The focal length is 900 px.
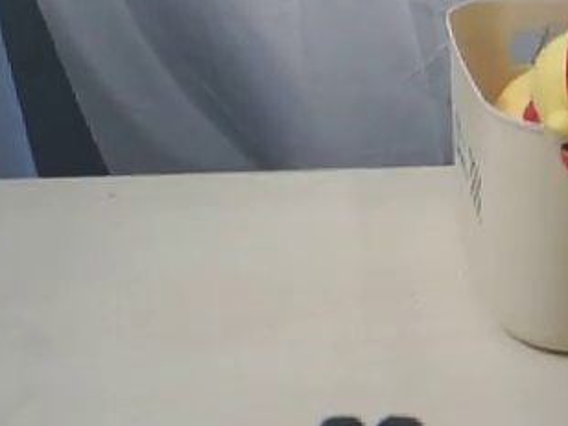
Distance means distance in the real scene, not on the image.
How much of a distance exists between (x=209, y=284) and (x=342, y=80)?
1.144ft

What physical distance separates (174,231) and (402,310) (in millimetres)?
195

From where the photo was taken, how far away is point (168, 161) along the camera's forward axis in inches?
41.97

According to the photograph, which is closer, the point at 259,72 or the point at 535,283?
the point at 535,283

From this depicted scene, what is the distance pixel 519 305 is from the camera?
19.57 inches

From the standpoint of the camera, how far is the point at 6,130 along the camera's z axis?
1.056 meters

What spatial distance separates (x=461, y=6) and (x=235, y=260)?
0.768 feet

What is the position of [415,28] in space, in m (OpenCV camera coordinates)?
(0.122, -0.170, 0.836)

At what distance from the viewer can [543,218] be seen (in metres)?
0.454

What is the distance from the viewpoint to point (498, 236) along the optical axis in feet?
1.612

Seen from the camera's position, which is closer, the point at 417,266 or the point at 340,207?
the point at 417,266

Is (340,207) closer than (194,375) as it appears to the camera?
No

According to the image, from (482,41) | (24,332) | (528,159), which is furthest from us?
(482,41)

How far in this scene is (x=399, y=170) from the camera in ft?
2.398

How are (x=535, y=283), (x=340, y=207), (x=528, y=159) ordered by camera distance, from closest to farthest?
(x=528, y=159)
(x=535, y=283)
(x=340, y=207)

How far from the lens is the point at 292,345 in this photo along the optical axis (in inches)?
20.93

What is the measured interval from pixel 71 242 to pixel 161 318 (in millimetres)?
130

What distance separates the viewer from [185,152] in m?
1.053

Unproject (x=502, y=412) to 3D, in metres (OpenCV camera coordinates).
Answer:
(0.115, 0.105, 0.466)

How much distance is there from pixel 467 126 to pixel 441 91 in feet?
1.130

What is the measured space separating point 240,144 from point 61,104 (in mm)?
203

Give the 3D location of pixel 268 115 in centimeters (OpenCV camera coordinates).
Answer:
(-1.6, -10.0, 93.6)

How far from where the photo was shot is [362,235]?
0.641 metres
